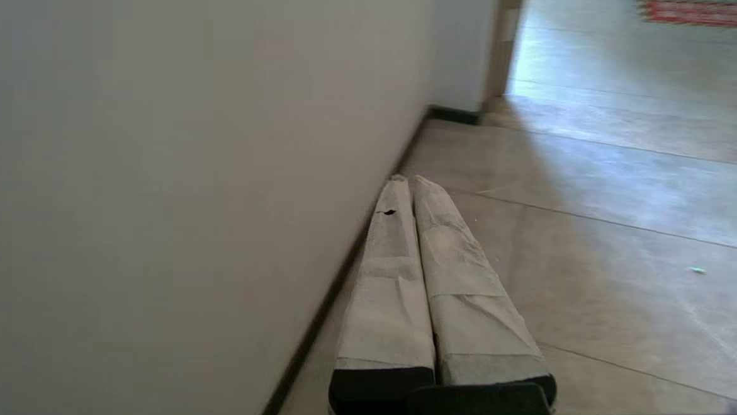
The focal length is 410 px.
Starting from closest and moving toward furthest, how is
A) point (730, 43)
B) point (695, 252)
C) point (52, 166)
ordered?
point (52, 166), point (695, 252), point (730, 43)

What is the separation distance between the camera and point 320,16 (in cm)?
62.8

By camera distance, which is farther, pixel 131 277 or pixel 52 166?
pixel 131 277

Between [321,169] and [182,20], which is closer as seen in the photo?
[182,20]

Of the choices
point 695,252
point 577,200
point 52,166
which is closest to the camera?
point 52,166

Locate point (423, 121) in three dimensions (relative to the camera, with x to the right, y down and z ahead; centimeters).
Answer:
(18.2, -28.6, 138.3)

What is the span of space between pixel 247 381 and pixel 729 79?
2.007 meters

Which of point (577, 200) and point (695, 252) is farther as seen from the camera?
point (577, 200)

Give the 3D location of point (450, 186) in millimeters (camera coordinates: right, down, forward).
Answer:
(237, -61, 1189)

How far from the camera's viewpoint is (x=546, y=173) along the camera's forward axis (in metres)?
1.212

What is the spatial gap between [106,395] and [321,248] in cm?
46.6

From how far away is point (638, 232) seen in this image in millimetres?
1021

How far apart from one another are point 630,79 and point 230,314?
1.754 m

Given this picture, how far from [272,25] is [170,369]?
43.1cm

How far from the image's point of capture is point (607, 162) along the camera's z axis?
123.2cm

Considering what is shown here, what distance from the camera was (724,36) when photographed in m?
1.882

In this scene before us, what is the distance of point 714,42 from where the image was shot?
6.040 feet

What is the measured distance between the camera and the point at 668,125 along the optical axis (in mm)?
1365

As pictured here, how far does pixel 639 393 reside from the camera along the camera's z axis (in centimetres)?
73.9

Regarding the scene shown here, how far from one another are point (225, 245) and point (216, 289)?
5.7 centimetres

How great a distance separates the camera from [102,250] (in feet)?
1.181

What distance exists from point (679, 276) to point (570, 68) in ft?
3.597

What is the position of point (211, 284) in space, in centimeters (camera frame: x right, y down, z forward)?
(-19.6, 9.6, 51.4)
